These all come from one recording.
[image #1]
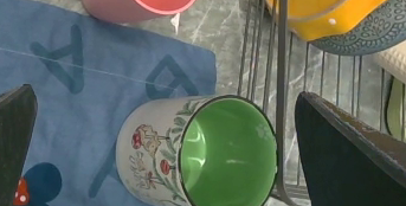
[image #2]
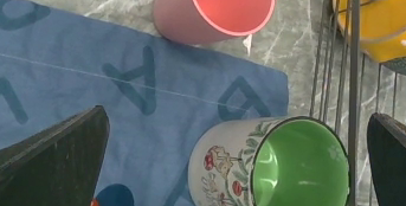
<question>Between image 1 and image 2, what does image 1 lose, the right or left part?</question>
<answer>left</answer>
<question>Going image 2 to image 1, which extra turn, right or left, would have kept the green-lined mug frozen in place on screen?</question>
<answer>left</answer>
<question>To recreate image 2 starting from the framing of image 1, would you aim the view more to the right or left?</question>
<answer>left</answer>
